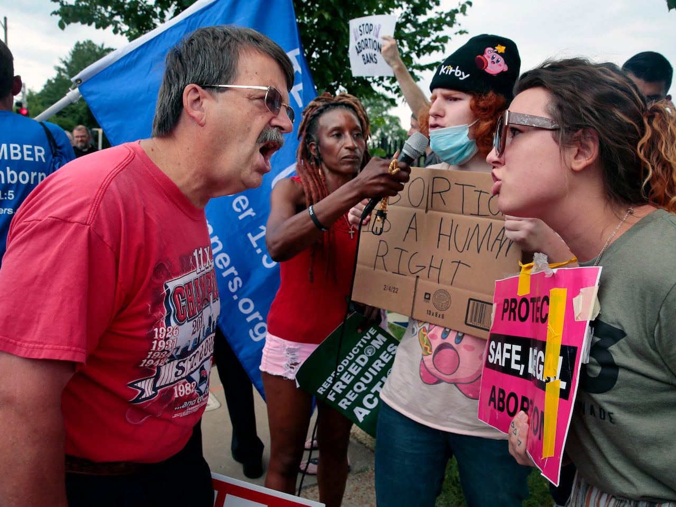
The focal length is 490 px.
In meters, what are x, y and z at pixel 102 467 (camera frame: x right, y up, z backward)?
(-0.63, -0.57, -1.34)

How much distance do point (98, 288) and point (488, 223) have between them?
1.29 m

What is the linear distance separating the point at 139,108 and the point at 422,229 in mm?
2482

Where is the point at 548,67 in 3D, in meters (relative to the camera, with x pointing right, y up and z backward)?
(0.61, 0.54, -1.41)

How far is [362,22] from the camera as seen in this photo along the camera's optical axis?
4164mm

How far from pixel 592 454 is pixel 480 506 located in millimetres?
699

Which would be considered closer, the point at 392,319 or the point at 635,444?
the point at 635,444

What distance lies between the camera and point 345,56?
7765mm

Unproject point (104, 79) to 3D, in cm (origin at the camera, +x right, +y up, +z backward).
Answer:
(-165, 123, -353)

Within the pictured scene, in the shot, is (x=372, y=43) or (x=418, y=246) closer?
(x=418, y=246)

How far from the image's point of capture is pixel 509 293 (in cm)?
155

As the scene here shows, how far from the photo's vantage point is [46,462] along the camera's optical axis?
110 centimetres

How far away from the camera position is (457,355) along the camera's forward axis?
182cm

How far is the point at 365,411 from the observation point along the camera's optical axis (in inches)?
92.7

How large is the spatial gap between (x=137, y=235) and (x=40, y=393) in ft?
1.35

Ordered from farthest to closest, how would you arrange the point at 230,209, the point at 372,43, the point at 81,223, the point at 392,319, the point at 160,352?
the point at 392,319 → the point at 372,43 → the point at 230,209 → the point at 160,352 → the point at 81,223

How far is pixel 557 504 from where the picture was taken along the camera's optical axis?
2.74m

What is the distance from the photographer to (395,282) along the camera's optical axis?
6.77 ft

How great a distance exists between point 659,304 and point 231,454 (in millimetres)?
3234

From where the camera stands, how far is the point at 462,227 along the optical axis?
6.16 feet

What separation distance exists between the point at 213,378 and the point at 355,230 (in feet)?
10.0

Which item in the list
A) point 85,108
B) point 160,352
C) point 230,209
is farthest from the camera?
point 85,108

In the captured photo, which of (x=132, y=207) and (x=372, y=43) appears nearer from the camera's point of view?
(x=132, y=207)
